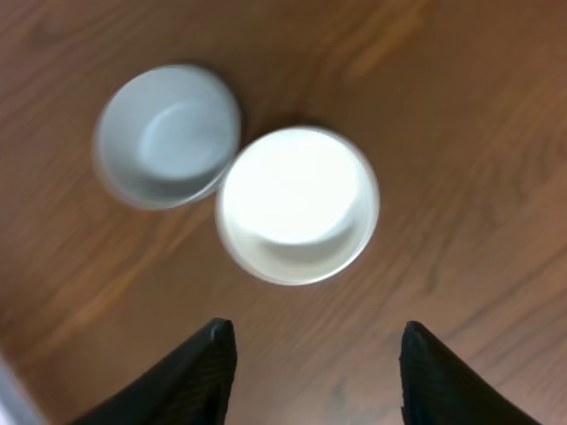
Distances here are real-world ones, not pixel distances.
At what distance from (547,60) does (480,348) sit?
253 mm

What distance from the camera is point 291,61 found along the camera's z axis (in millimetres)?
359

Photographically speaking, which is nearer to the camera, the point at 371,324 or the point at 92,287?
the point at 371,324

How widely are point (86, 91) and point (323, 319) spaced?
0.319 metres

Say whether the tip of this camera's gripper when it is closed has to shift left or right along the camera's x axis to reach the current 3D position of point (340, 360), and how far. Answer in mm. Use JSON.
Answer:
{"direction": "right", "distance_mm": 40}

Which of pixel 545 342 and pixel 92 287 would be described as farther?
pixel 92 287

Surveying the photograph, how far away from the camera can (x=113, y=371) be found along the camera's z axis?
34.5 centimetres

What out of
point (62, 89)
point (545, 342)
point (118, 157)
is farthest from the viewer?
point (62, 89)

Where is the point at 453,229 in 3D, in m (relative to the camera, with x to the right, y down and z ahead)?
(0.141, 0.014, 0.309)

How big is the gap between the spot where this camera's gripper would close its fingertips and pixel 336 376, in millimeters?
239

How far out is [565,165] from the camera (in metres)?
0.299

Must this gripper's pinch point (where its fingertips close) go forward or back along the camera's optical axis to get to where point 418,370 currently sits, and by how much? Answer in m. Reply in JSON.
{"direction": "back", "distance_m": 0.018}

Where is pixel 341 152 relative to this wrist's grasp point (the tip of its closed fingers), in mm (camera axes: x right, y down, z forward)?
(40, -82, 208)

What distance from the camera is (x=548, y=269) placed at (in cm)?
29.0

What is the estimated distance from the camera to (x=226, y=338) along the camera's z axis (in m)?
0.089

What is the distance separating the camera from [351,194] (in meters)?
0.325

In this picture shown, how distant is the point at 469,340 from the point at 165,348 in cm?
25.4

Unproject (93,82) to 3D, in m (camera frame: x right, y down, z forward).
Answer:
(-0.188, -0.130, 0.395)

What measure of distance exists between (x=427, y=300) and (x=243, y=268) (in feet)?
0.512

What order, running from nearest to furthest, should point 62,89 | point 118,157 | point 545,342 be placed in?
point 545,342 < point 118,157 < point 62,89

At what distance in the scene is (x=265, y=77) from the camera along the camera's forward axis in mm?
361

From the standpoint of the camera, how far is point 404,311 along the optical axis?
1.007 ft

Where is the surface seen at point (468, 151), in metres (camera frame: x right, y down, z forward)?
(0.158, -0.052, 0.316)

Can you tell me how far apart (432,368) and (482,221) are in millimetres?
275

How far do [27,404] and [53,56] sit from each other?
0.333 meters

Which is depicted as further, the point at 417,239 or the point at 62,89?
the point at 62,89

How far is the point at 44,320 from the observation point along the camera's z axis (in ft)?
1.196
